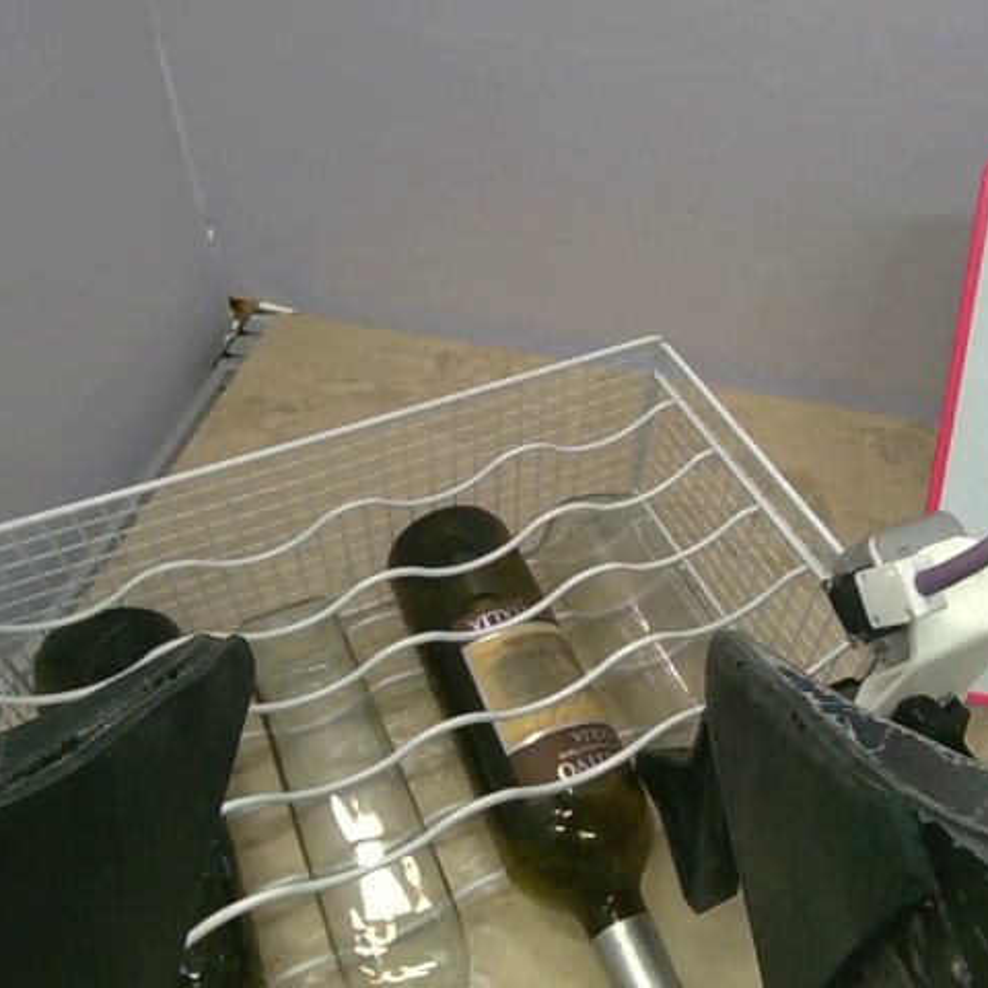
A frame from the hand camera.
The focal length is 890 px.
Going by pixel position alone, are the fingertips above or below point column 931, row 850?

The fingertips appear above point column 931, row 850 in the image.

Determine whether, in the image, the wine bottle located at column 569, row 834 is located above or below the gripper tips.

In the image, the wine bottle located at column 569, row 834 is below the gripper tips.

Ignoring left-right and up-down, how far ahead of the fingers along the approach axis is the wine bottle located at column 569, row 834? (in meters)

The axial distance from the jaws to the wine bottle located at column 569, row 834 is 0.071 m.

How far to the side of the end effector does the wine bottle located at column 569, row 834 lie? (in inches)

The left/right gap between the gripper fingers and the wine bottle located at column 569, row 834 measures 1.2 in to the right.

